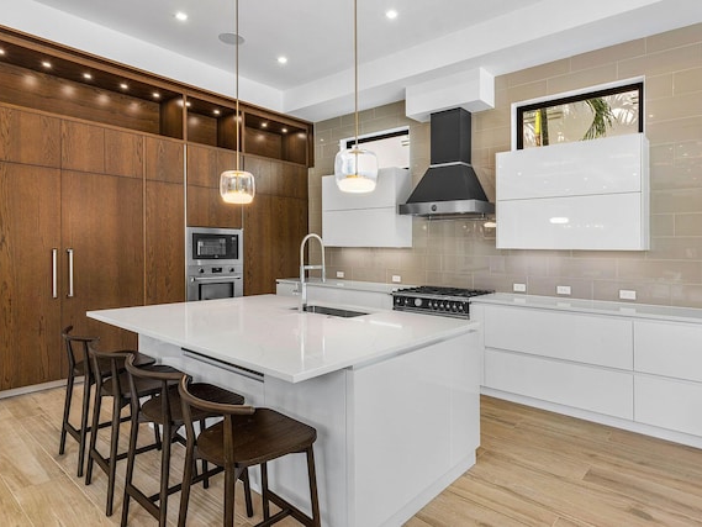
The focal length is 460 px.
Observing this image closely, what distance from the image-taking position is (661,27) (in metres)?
3.33

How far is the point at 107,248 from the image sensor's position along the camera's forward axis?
427 cm

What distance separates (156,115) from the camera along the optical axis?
16.4ft

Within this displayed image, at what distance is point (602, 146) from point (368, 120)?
8.89 feet

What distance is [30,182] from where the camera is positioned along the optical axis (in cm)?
380

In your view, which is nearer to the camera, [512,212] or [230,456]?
[230,456]

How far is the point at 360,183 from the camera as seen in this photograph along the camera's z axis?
8.59ft

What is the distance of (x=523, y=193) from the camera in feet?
12.4

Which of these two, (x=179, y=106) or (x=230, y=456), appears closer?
(x=230, y=456)

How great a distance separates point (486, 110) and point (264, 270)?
3.06 metres

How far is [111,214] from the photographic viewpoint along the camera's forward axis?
14.0ft

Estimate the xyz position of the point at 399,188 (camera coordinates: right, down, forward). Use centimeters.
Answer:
(50, -78, 478)

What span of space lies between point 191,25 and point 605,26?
3.30 metres

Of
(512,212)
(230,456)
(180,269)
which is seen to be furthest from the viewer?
(180,269)

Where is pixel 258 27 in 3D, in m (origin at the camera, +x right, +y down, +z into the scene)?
(-0.80, -2.05, 4.03)

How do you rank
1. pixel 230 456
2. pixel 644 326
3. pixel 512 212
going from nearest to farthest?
pixel 230 456 → pixel 644 326 → pixel 512 212

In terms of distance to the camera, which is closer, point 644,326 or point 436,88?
point 644,326

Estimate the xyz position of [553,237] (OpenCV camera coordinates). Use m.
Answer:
(1.61, -0.21, 3.65)

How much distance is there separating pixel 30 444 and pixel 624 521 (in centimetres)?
336

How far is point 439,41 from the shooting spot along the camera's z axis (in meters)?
4.13

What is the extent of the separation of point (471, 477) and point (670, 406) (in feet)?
4.75

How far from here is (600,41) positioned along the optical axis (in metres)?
3.57

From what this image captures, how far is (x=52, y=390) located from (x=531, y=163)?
14.6 ft
